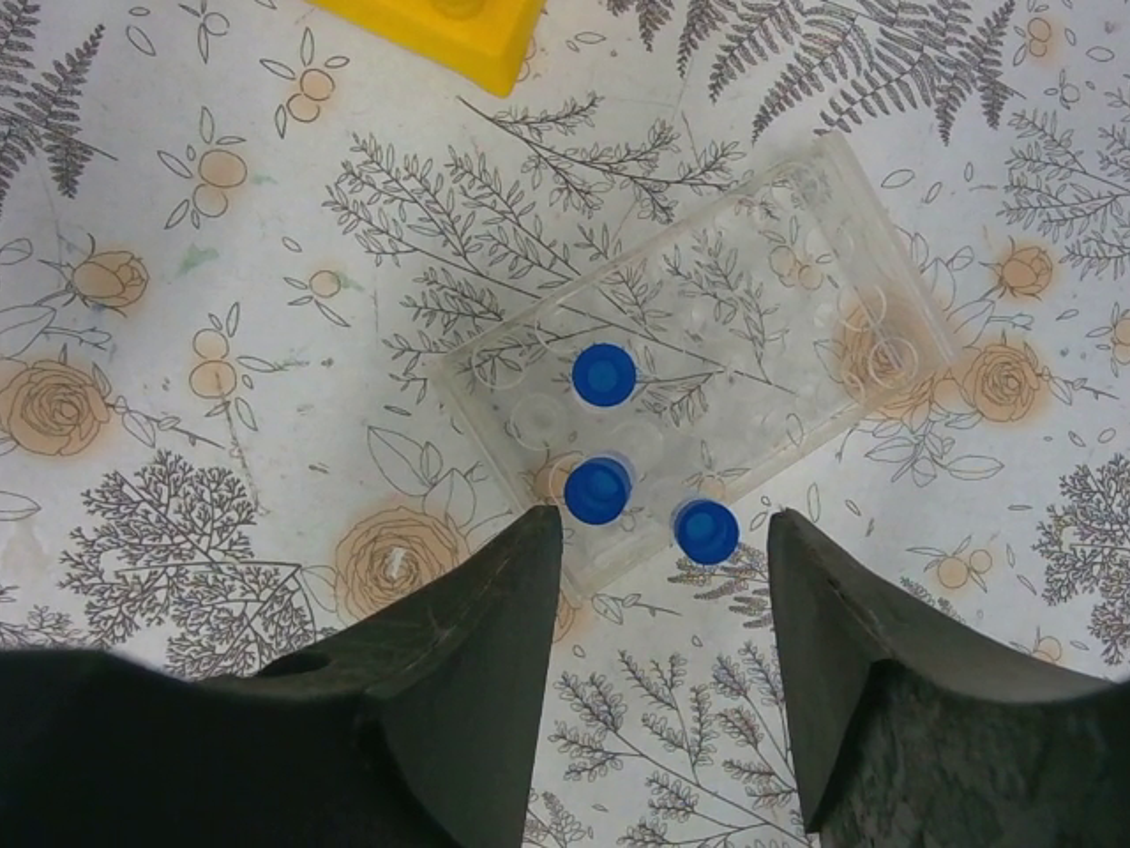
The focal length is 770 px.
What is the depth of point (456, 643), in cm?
8.1
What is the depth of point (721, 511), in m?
0.156
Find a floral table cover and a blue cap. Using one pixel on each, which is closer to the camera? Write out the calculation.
Floral table cover: at (237, 211), depth ≈ 22.0 cm
Blue cap: at (606, 375), depth ≈ 15.1 cm
Compare the depths: 15.1 < 22.0
Closer: blue cap
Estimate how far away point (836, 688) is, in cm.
8.9
